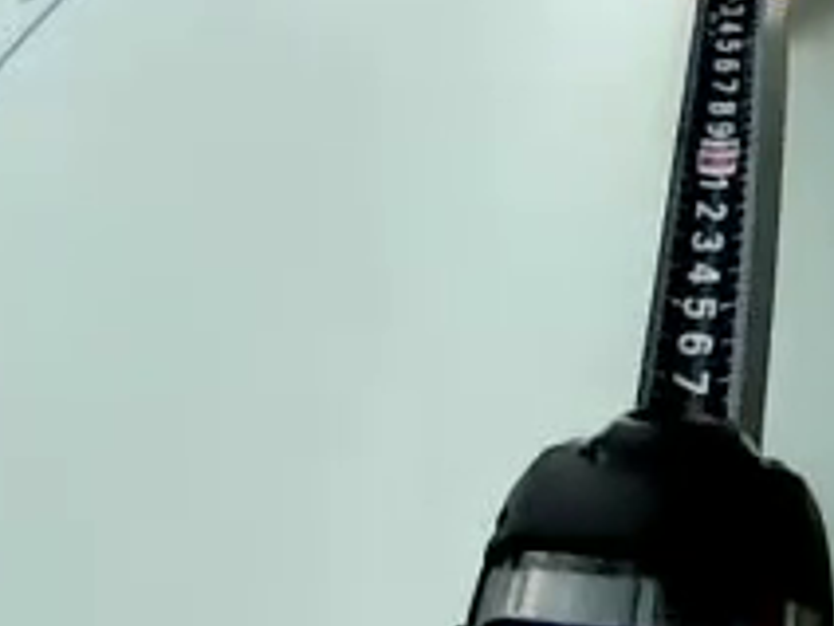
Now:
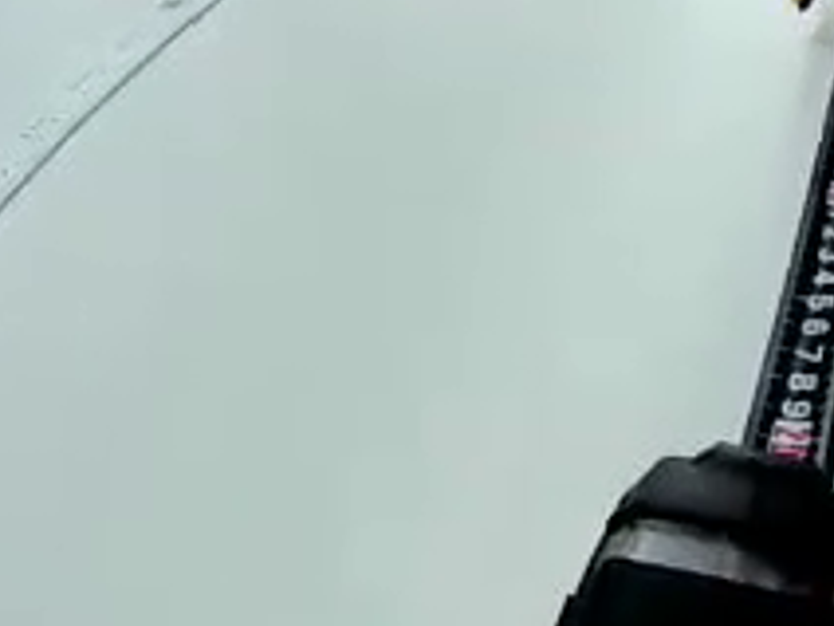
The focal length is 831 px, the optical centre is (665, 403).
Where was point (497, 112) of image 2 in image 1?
[363, 78]
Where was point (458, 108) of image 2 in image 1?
[321, 77]
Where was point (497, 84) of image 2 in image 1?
[361, 48]
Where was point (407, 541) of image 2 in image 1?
[303, 555]
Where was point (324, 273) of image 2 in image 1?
[192, 270]
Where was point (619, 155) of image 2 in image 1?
[494, 111]
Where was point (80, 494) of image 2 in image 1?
out of view
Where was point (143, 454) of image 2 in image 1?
[25, 490]
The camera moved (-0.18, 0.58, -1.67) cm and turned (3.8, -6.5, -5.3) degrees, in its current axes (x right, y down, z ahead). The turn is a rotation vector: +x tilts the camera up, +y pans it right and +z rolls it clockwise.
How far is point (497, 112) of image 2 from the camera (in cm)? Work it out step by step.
Match in image 1: (363, 78)
Lens distortion: too large to triangulate
Depth ≈ 31.4 cm
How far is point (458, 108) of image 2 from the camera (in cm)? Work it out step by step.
Match in image 1: (321, 77)
Lens distortion: too large to triangulate
Depth ≈ 31.7 cm
